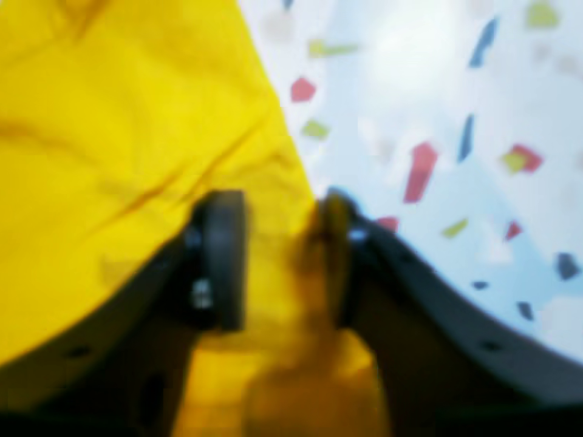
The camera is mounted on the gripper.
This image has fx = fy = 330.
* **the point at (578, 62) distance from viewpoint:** 11.5 cm
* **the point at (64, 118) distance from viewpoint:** 11.1 cm
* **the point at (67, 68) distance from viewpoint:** 11.1 cm
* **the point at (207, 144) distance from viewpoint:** 11.5 cm
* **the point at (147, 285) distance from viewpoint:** 7.4 cm
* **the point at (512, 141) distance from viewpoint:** 11.8 cm
